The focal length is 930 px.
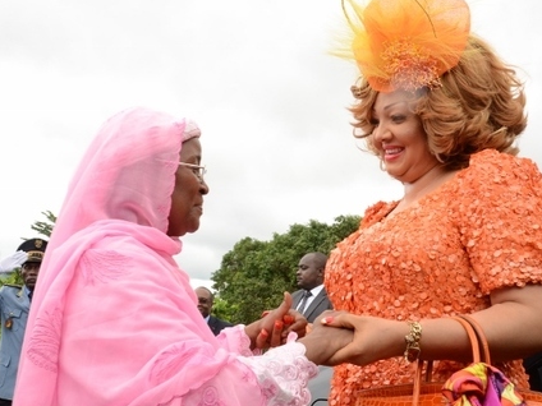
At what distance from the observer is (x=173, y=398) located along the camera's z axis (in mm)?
2025

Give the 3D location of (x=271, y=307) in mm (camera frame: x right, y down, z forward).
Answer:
(13, 2222, 19913)

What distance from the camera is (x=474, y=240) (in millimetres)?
2066

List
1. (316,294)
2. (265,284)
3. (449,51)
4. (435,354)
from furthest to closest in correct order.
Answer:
(265,284) → (316,294) → (449,51) → (435,354)

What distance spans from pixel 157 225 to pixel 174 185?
15cm

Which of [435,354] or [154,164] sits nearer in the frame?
[435,354]

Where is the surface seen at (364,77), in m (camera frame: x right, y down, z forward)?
(0.25, -0.33, 2.47)

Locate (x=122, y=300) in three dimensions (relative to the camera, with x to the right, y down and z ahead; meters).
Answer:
(-0.33, 0.22, 2.09)

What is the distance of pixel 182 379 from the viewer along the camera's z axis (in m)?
2.02

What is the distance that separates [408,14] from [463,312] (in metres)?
0.78

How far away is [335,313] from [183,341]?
34 centimetres

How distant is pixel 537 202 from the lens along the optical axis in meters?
2.09

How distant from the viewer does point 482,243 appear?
6.71 feet

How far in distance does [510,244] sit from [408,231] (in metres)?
0.26

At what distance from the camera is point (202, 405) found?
208 centimetres

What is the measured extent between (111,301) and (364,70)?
0.90 m

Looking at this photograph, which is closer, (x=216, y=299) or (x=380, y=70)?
(x=380, y=70)

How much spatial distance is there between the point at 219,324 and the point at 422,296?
7187 millimetres

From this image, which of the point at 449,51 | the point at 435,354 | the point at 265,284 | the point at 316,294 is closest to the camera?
the point at 435,354

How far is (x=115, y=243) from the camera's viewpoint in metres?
2.23

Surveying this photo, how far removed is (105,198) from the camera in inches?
95.1

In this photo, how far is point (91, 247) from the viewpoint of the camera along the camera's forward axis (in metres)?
2.22

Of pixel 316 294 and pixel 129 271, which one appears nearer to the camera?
pixel 129 271
